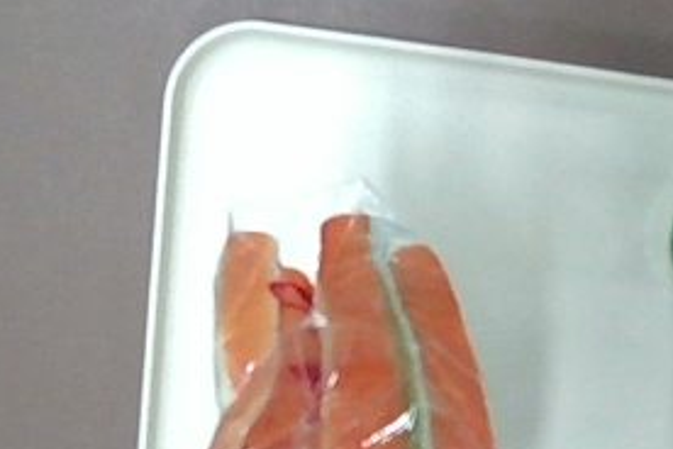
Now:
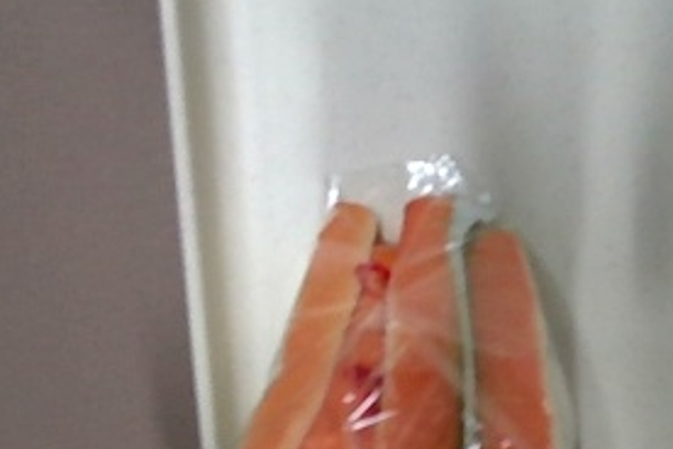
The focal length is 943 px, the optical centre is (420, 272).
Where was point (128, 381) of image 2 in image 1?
[101, 304]
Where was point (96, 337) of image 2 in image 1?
[88, 278]
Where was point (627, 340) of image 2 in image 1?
hidden
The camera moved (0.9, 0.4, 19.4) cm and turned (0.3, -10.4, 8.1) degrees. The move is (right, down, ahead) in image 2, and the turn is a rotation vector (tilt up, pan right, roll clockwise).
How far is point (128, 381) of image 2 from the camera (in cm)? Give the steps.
In image 1: (101, 304)
Lens distortion: small
Without the rotation = (101, 304) rotated by (-0.3, 10.4, -8.1) degrees = (290, 338)
Parallax in x = 290 - 128 = 162 px
Pixels from centre = 290 - 420 = -130 px
Depth = (focal length × move right - pixels from centre × move ahead) / parallax = (943 × 0.9 - (-130) × 19.4) / 162 = (848.7 - (-2522)) / 162 = 3370.7 / 162 = 20.8 cm
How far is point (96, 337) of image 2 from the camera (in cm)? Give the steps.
In image 1: (88, 278)
Lens distortion: small
Without the rotation = (88, 278) rotated by (-0.3, 10.4, -8.1) degrees = (274, 315)
Parallax in x = 274 - 96 = 178 px
Pixels from centre = 274 - 420 = -146 px
Depth = (focal length × move right - pixels from centre × move ahead) / parallax = (943 × 0.9 - (-146) × 19.4) / 178 = (848.7 - (-2832.4)) / 178 = 3681.1 / 178 = 20.7 cm
